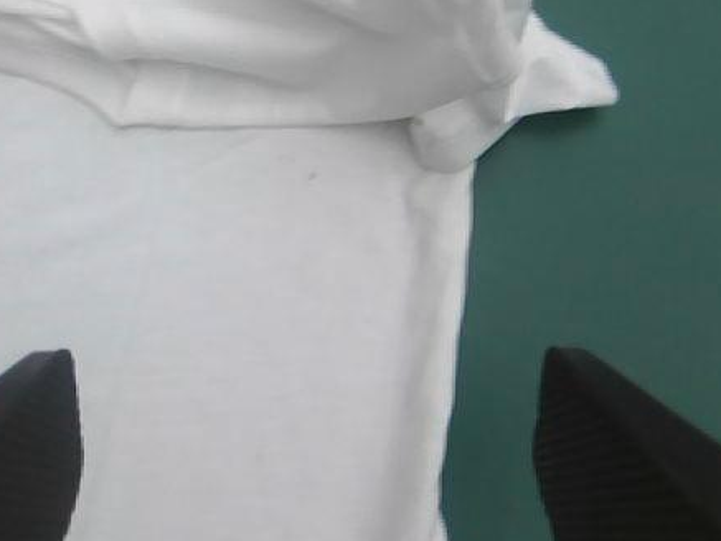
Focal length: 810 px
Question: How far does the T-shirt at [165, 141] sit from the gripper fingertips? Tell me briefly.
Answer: Around 10.0 inches, I'd say.

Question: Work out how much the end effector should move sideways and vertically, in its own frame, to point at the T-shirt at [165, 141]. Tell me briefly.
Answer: It's 2.3 inches to the left and 1.3 inches down.

